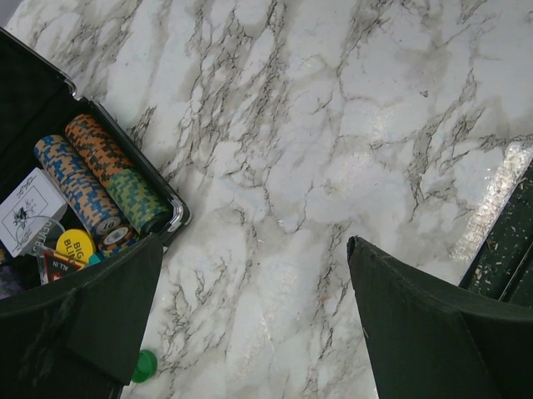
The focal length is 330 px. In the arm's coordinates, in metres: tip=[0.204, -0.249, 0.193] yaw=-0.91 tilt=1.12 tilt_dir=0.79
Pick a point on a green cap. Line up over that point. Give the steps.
Green cap: at (146, 362)
Where the gripper would land: (309, 263)
Error right in the picture: about -0.170 m
Error up in the picture: about -0.097 m
Picture right, in the arm's axes = (cos(yaw), sin(yaw)) = (cos(-0.91), sin(-0.91)) = (0.614, -0.790)
Picture up, in the arm's axes = (-sin(yaw), cos(yaw)) = (0.790, 0.614)
Move = error right * picture right + error up * picture up = -0.170 * (0.614, -0.790) + (-0.097) * (0.790, 0.614) = (-0.181, 0.075) m
Goal = tip + move = (0.204, -0.249) + (-0.181, 0.075) = (0.023, -0.174) m
Distance to move = sqrt((-0.181)^2 + 0.075^2) = 0.196 m
Lined up before moving (within 0.02 m)? 0.196 >= 0.02, so no
